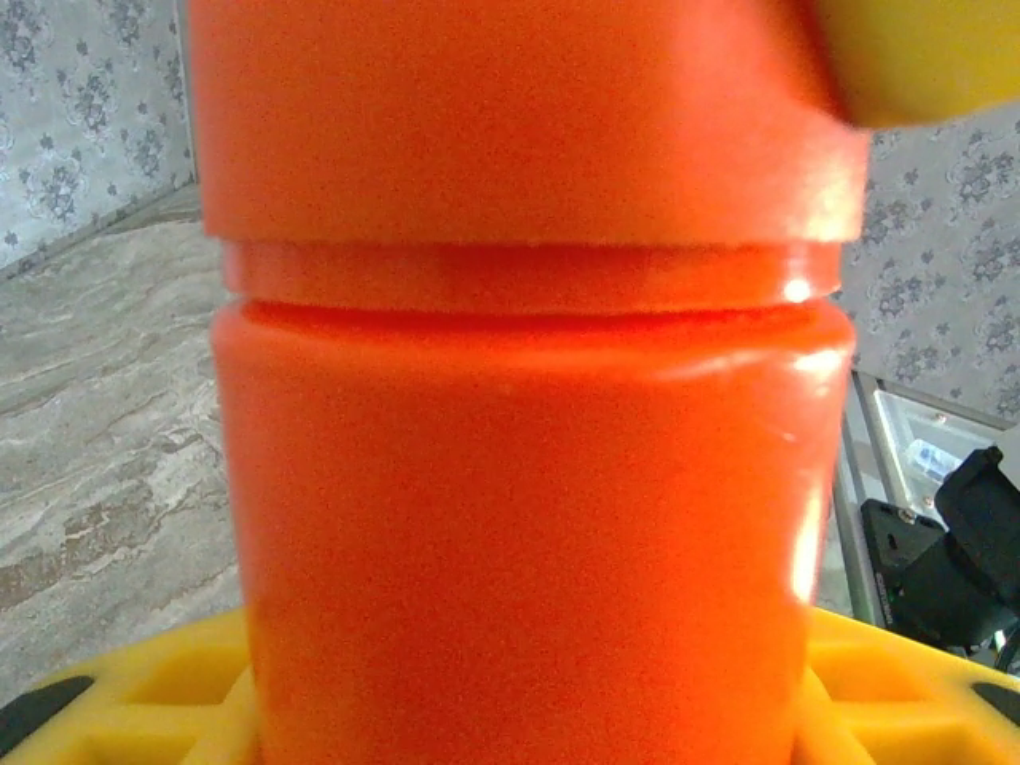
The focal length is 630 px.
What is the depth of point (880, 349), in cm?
68.0
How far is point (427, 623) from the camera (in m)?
0.049
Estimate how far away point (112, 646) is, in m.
0.321
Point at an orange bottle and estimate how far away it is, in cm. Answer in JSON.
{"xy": [533, 346], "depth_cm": 4.4}
